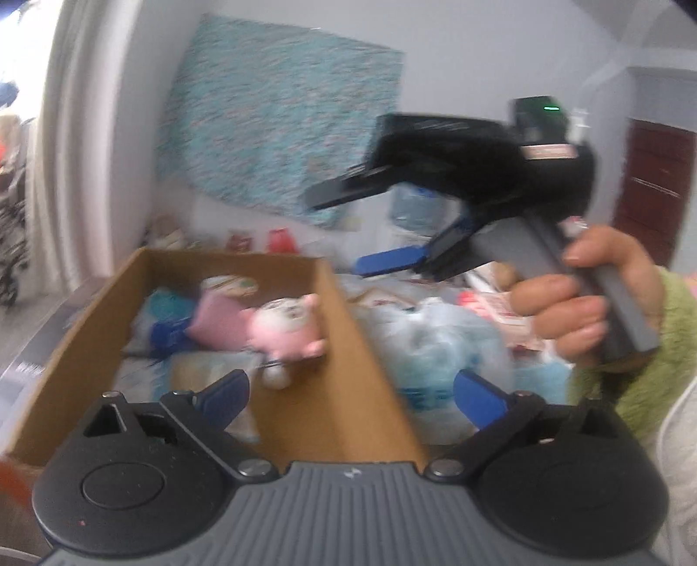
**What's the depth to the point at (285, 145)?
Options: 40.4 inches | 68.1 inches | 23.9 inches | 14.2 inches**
68.1 inches

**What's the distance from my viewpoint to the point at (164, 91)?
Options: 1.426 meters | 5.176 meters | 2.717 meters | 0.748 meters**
1.426 meters

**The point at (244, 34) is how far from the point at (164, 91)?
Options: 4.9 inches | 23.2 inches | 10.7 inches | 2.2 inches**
23.2 inches

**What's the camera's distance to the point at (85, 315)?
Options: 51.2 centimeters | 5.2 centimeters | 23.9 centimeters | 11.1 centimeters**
23.9 centimeters

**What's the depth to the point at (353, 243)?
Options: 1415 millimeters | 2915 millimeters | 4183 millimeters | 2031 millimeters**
2031 millimeters

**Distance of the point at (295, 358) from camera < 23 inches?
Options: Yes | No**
Yes

